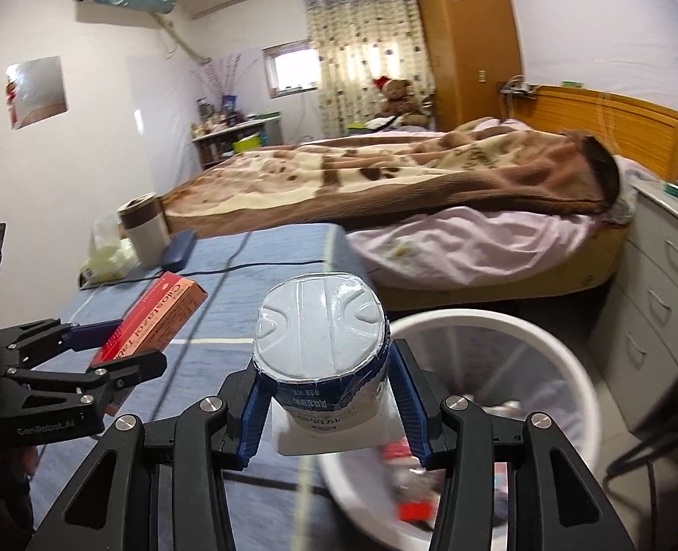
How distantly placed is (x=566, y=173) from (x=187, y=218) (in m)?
1.137

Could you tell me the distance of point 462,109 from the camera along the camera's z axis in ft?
5.443

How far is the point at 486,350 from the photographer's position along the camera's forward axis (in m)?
0.293

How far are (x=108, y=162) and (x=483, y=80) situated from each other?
249.3cm

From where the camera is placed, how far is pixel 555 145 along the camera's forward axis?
0.670m

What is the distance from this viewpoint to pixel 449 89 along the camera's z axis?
5.790ft

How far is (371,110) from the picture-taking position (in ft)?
7.834

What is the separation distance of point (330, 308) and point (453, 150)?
3.399 feet

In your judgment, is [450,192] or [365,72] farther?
[365,72]

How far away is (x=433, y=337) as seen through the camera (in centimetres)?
30.1

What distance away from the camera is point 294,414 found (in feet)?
0.327

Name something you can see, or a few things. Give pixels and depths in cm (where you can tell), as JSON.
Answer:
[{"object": "box", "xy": [152, 320], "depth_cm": 16.6}, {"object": "white trash bin", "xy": [547, 355], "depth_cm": 23.1}, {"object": "bed", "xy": [409, 180]}, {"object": "white yogurt cup", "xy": [320, 340], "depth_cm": 9.0}]

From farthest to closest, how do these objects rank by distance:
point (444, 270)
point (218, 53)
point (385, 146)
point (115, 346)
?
1. point (218, 53)
2. point (385, 146)
3. point (444, 270)
4. point (115, 346)

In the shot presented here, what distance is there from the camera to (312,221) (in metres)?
0.629

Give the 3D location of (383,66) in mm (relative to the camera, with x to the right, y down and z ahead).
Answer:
(411, -1865, 2152)

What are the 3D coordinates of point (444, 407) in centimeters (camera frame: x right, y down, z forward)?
(3.0, 3.7, 7.5)

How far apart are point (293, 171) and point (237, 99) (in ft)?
6.511

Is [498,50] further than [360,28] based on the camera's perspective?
No
